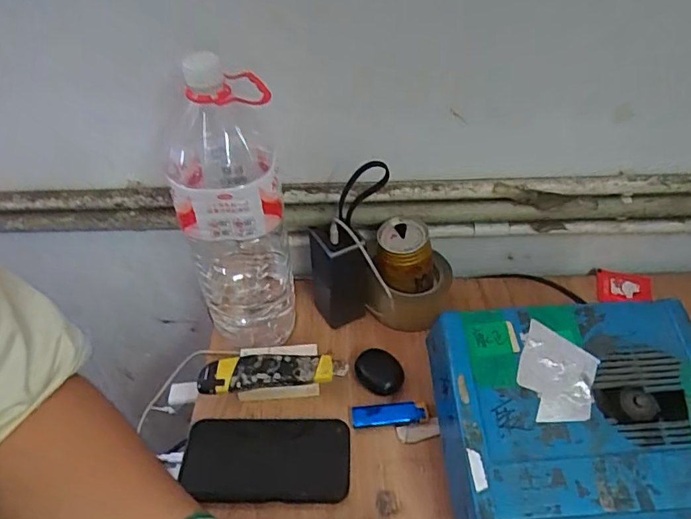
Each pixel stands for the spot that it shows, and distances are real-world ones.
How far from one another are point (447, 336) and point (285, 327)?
9.13 inches

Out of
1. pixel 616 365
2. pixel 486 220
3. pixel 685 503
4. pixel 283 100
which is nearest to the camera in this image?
pixel 685 503

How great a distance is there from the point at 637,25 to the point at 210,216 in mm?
374

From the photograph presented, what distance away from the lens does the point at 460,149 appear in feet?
2.075

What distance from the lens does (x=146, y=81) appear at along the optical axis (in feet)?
1.540

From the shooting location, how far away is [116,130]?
540 mm

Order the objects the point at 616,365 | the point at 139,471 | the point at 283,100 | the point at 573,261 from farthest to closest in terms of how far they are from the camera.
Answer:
the point at 573,261 → the point at 283,100 → the point at 616,365 → the point at 139,471

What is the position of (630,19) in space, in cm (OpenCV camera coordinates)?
(19.4, -16.3, 34.5)

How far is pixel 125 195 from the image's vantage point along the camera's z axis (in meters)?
0.589

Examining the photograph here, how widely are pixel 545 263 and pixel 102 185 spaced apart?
22.92 inches

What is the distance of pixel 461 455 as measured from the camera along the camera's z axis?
0.414 meters

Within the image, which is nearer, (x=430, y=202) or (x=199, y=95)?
(x=199, y=95)

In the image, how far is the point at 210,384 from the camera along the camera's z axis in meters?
0.541

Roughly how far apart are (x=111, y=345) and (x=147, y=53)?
53.5 centimetres

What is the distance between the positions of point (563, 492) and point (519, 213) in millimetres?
331

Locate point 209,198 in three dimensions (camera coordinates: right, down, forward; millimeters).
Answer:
(-122, -55, 456)

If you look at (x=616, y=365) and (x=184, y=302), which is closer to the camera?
(x=616, y=365)

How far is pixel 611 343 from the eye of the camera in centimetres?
46.0

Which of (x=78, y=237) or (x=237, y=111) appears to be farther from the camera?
(x=78, y=237)

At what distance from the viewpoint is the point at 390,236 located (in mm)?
593

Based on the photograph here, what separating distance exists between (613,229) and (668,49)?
26.7cm

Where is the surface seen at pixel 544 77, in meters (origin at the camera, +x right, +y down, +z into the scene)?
(0.165, -0.151, 0.420)

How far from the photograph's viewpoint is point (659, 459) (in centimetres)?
40.4
